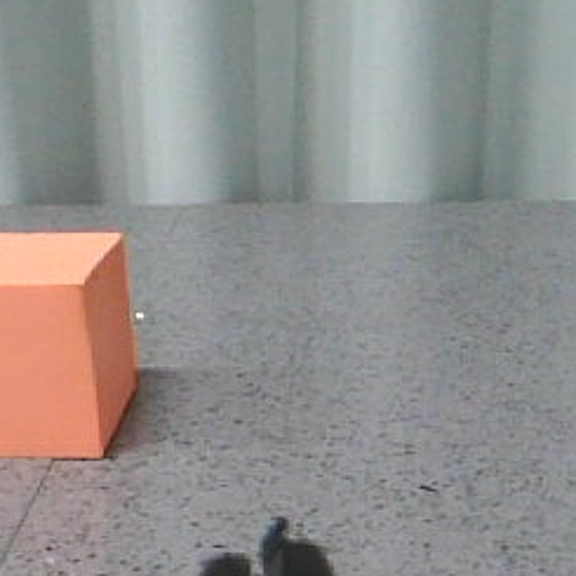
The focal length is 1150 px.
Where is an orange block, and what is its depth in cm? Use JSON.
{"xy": [22, 344], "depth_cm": 37.6}
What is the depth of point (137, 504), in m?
0.357
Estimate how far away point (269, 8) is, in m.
0.686
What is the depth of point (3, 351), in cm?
37.8
